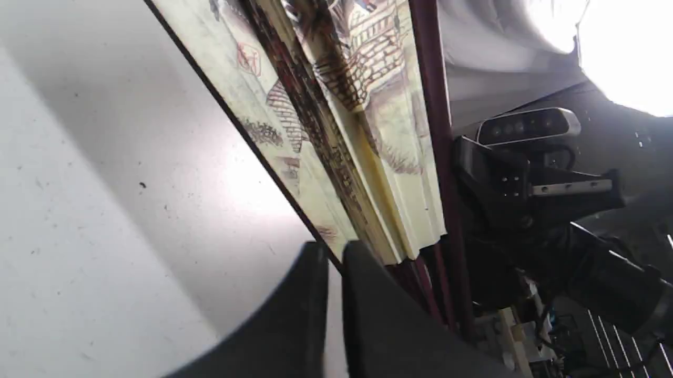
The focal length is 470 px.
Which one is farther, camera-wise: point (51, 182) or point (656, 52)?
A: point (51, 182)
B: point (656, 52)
B
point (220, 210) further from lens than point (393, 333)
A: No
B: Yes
B
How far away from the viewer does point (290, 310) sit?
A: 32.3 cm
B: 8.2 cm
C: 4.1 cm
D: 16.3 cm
B
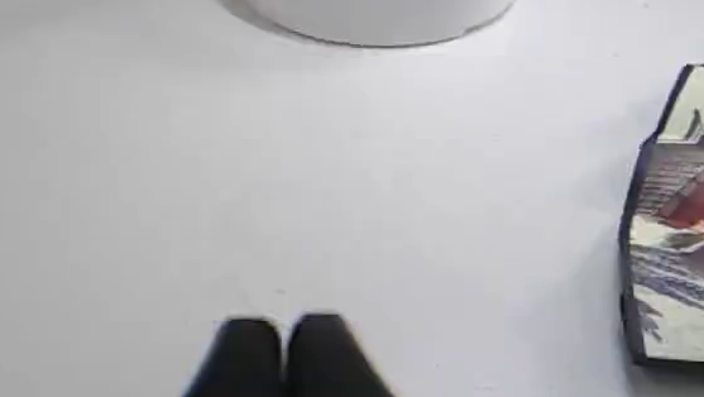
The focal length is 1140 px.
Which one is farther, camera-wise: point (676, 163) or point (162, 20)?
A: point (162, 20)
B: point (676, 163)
A
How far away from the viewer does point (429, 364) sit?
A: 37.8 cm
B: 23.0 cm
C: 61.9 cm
A
